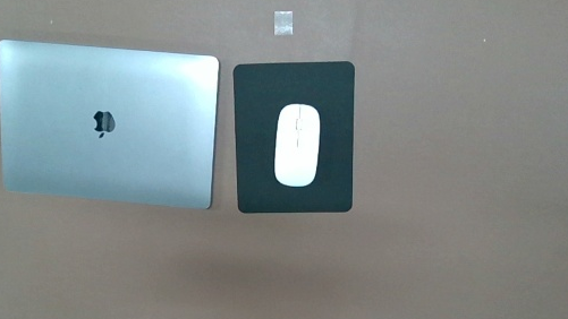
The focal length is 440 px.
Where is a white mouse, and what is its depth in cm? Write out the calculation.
Position in the image: (298, 120)
Endpoints: (294, 186), (299, 105)
Size in pixels = sqrt((299 - 294)^2 + (186 - 105)^2) = 81 px
True size ≈ 11.3 cm
Distance from the camera = focal length * true size / size in pixels = 440 * 11.3 / 81 = 61.4 cm
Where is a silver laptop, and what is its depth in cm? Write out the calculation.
Position in the image: (112, 123)
Endpoints: (1, 116), (215, 133)
Size in pixels = sqrt((215 - 1)^2 + (133 - 116)^2) = 215 px
True size ≈ 30.3 cm
Distance from the camera = focal length * true size / size in pixels = 440 * 30.3 / 215 = 62.0 cm
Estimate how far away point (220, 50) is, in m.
0.589
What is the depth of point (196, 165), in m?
0.614
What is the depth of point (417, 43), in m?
0.576
